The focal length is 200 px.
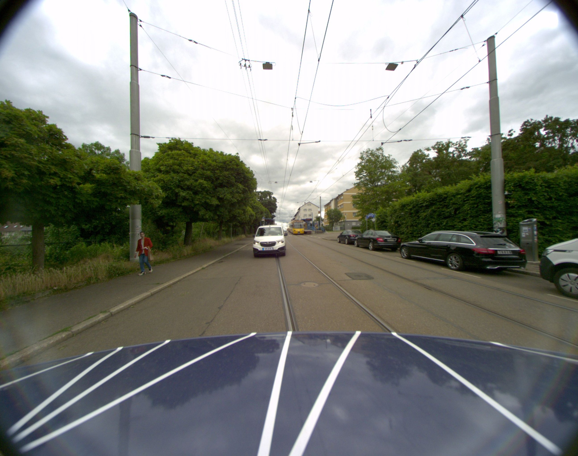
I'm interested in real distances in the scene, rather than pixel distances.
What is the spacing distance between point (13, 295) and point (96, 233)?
594 inches

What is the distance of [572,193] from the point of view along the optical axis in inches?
365

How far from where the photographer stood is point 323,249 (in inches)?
552

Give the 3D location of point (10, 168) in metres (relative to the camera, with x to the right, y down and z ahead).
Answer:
(-4.87, -1.07, 3.54)

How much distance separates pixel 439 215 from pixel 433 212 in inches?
22.3

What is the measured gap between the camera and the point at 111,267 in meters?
7.33

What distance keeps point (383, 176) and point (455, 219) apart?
1452cm

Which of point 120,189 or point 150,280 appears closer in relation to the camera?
point 120,189

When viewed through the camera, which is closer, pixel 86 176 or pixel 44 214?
pixel 44 214

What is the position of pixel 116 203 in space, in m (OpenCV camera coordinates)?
(-5.02, -0.79, 5.88)

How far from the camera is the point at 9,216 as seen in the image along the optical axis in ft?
14.1

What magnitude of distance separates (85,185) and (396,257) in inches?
488

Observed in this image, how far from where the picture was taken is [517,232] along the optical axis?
9.14m

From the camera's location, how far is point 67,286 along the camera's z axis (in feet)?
18.3

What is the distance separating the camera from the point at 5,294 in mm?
4425

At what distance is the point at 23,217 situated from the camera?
15.1 feet

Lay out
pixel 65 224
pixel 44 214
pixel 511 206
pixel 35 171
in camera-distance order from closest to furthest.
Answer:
pixel 35 171 < pixel 44 214 < pixel 65 224 < pixel 511 206

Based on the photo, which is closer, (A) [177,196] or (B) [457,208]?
(A) [177,196]

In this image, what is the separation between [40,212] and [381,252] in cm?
1400

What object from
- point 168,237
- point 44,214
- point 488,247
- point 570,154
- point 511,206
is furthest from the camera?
point 570,154

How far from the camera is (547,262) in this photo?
4774 millimetres

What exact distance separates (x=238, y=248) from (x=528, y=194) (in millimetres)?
18079

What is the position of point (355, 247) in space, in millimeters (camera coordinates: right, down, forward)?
(4987, 1319, 15438)
